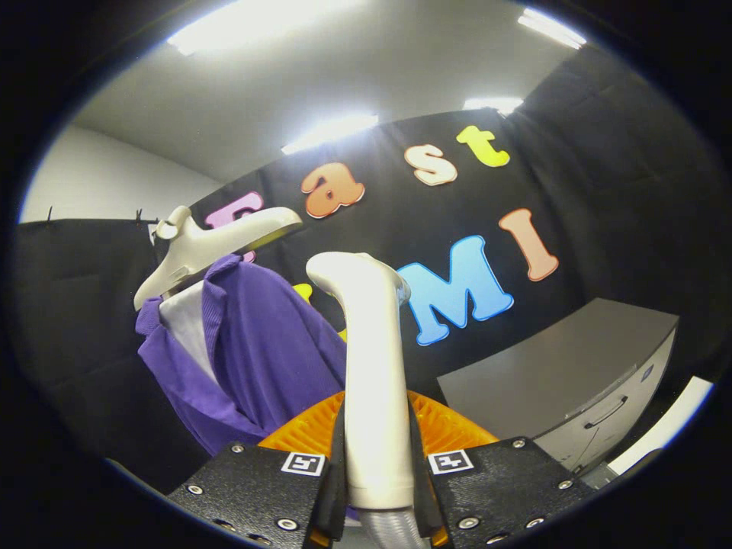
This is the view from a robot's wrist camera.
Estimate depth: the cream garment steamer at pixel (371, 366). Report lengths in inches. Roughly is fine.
Roughly 4in.

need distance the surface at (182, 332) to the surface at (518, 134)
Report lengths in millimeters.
roughly 1334mm

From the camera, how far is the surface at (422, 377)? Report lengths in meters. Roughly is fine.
About 0.74m.

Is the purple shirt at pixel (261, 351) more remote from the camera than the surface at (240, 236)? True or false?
false

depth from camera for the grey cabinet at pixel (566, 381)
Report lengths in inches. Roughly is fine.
About 11in from the camera.

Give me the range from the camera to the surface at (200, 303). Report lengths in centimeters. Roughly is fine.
The surface at (200, 303) sits about 30cm away.

